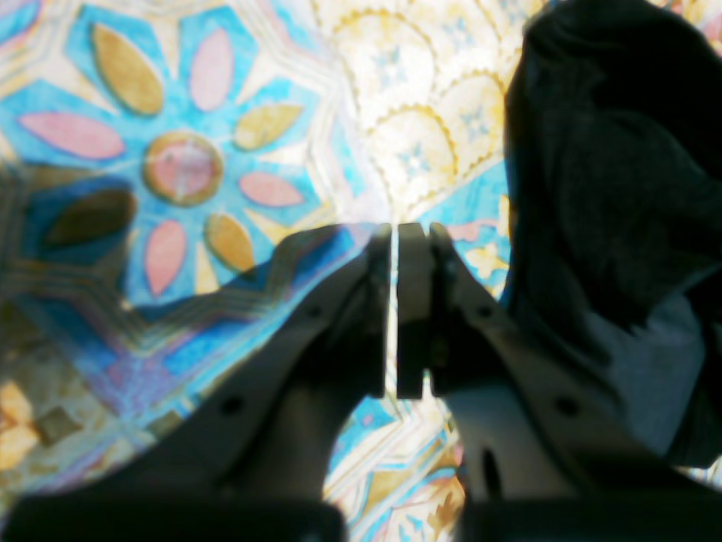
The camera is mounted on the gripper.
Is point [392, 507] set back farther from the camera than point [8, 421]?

yes

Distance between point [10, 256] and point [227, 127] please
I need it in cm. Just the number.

5.2

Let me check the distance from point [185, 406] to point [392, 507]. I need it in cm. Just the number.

8.9

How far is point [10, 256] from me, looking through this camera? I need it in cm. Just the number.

9.2

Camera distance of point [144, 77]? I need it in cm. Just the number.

9.5

